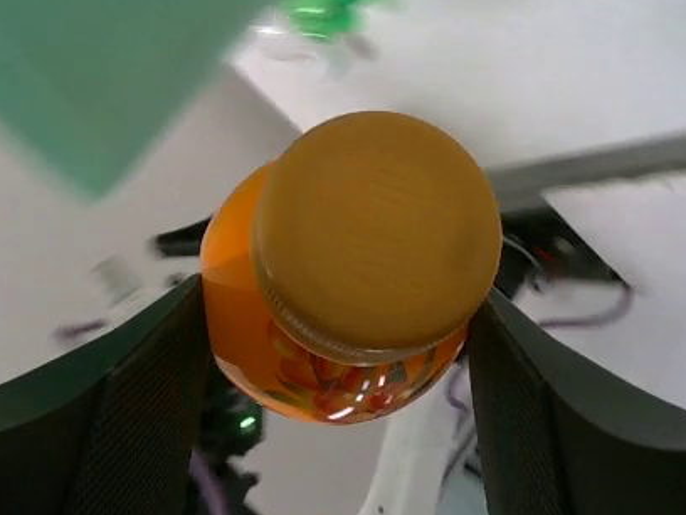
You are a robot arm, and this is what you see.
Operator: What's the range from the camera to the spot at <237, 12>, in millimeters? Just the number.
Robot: 171
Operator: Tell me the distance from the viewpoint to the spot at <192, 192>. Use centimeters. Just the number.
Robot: 87.1
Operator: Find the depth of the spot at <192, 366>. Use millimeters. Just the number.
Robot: 127
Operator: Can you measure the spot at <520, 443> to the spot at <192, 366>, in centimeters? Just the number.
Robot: 6.4
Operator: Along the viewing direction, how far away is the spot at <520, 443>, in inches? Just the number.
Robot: 3.6
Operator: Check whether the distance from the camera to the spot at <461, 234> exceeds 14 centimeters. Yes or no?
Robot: No.
